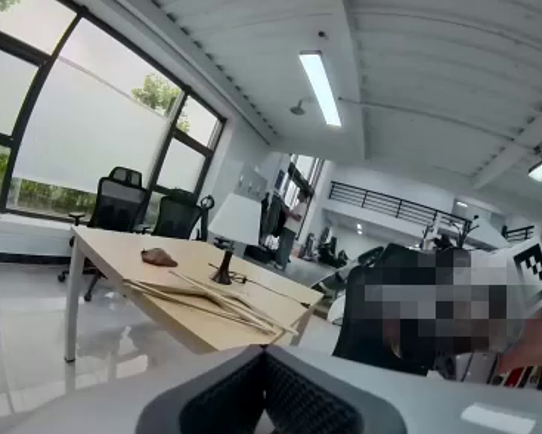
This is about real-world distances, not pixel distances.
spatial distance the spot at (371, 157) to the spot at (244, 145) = 7.6 feet
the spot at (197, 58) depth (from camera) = 8.0 feet
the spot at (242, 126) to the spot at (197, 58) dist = 4.8 feet
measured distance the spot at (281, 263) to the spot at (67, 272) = 11.6 feet
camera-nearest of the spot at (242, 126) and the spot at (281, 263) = The spot at (242, 126)
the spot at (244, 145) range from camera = 12.9 feet
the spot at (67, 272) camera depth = 5.2 feet
